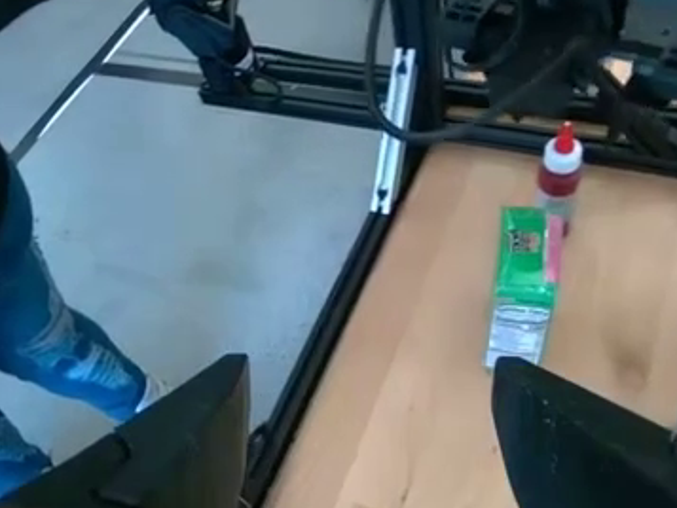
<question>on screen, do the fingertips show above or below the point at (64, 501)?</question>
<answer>above</answer>
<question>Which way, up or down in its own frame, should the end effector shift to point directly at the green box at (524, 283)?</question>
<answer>down</answer>
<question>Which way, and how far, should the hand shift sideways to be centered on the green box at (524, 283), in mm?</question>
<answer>117 mm to the right</answer>
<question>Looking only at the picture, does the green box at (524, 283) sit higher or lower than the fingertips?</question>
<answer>higher</answer>
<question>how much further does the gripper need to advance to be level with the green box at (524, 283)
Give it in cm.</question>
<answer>~26.4 cm</answer>
